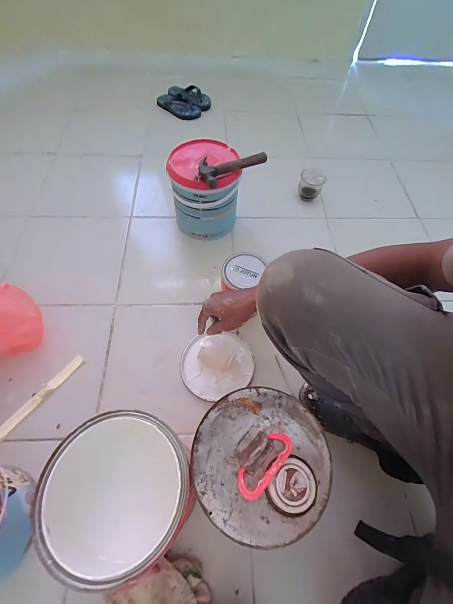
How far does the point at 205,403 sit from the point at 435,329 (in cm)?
43.5

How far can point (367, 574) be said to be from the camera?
19.86 inches

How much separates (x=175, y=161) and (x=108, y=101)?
36.06 inches

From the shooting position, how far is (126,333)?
0.67 m

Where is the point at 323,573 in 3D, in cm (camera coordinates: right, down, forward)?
(17.1, 48.0, 50.3)

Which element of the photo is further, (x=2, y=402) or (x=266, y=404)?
(x=2, y=402)

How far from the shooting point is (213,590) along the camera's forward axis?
0.46m

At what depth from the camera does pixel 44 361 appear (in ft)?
2.08

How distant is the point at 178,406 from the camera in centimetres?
59.3

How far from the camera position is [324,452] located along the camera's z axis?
365 mm

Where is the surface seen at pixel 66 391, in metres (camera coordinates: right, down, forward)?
(-0.344, 0.194, 0.613)

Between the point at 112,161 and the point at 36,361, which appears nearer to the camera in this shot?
the point at 36,361

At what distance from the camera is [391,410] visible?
32.4cm

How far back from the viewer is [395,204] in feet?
4.49

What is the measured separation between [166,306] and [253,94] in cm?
100.5

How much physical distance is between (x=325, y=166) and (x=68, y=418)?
117.4cm

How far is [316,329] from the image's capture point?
0.960 feet

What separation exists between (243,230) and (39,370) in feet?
2.15

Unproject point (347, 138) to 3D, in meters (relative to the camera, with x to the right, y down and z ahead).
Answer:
(0.525, -0.711, 1.236)

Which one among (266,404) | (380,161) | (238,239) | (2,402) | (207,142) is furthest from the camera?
(380,161)

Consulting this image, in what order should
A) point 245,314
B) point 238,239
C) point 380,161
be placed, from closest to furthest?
point 245,314
point 238,239
point 380,161

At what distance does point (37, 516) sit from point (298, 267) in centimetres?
39.5

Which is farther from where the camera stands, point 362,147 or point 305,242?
point 362,147
